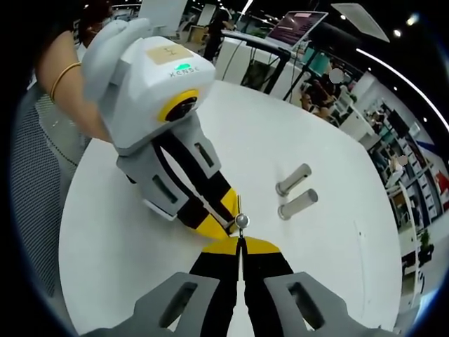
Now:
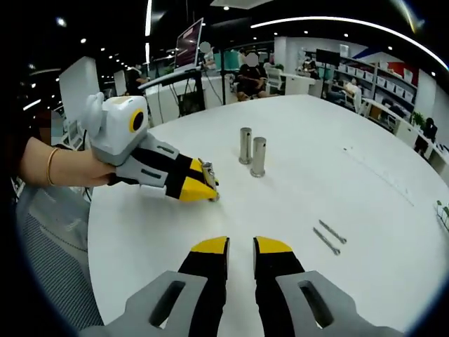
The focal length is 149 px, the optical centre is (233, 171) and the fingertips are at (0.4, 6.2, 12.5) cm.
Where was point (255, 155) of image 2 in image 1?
[296, 200]
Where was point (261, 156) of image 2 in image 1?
[300, 205]
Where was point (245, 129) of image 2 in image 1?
[306, 168]
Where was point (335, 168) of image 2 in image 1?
[341, 250]
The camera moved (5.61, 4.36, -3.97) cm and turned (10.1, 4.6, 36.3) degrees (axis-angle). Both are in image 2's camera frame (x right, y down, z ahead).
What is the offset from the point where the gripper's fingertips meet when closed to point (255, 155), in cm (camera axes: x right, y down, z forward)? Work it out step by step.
In image 1: (296, 200)
Lens distortion: too large to triangulate
Depth by eye: about 22.4 cm
Right of the camera = (x - centre x) * depth / focal length = (255 - 233) * 22.4 / 149 = 3.3 cm
Down from the camera = (y - centre y) * depth / focal length = (155 - 171) * 22.4 / 149 = -2.4 cm
Offset = (right, down, depth) - fingertips = (3.3, -2.4, 22.4) - (0.4, 6.2, 12.5) = (2.9, -8.6, 9.9) cm
Between the fingers? no
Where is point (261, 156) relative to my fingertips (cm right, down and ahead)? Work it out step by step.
In image 1: (300, 205)
Lens distortion: too large to triangulate
Depth by eye: about 22.2 cm
Right of the camera = (x - centre x) * depth / focal length = (261 - 233) * 22.2 / 149 = 4.2 cm
Down from the camera = (y - centre y) * depth / focal length = (156 - 171) * 22.2 / 149 = -2.2 cm
Offset = (right, down, depth) - fingertips = (4.2, -2.2, 22.2) - (0.4, 6.2, 12.5) = (3.8, -8.4, 9.7) cm
Between the fingers? no
